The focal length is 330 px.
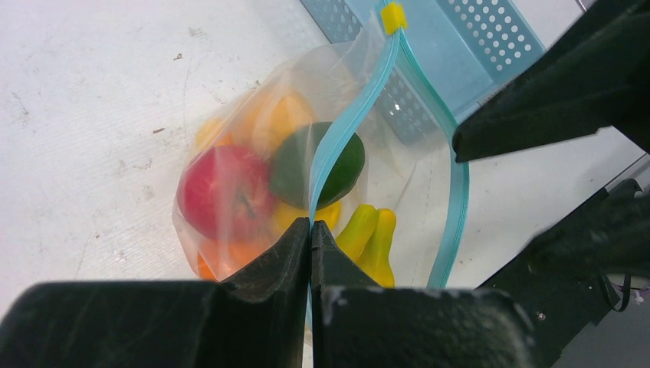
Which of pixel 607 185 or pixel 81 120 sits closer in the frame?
pixel 81 120

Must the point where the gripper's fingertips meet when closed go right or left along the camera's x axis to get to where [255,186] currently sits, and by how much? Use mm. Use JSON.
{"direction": "left", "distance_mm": 47}

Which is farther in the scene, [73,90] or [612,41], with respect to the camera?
[73,90]

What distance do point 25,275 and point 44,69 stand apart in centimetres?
20.9

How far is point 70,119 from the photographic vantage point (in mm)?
339

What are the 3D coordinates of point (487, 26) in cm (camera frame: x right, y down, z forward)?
(22.5, -22.1, 44.9)

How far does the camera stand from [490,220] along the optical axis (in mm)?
442

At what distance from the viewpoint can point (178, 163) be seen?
0.358 metres

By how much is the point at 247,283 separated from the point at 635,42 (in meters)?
0.139

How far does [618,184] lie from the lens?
1.683 feet

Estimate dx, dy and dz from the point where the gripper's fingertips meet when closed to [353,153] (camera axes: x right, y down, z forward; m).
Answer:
(0.029, -0.044, 0.109)

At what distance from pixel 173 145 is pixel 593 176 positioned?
598 millimetres

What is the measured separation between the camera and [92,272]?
318 mm

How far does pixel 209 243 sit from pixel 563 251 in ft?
0.761

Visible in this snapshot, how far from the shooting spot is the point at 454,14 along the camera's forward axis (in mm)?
476

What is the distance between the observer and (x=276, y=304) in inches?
2.42

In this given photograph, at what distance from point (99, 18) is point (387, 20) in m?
0.357

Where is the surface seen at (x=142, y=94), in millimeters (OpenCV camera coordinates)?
(-199, -103, 362)

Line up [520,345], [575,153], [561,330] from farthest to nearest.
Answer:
[575,153]
[561,330]
[520,345]

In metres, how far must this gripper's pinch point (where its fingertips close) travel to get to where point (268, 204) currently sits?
0.114

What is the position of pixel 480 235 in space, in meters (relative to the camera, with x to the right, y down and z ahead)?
(0.207, 0.062, 0.433)

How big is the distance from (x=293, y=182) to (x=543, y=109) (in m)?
0.166

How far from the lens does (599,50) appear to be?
0.105 metres

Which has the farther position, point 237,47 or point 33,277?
point 237,47

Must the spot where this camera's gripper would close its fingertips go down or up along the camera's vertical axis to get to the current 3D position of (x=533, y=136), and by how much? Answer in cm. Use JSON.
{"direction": "up", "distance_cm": 3.7}

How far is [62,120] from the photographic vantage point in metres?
0.337

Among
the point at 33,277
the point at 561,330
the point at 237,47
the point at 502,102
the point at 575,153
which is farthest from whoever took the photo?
the point at 575,153
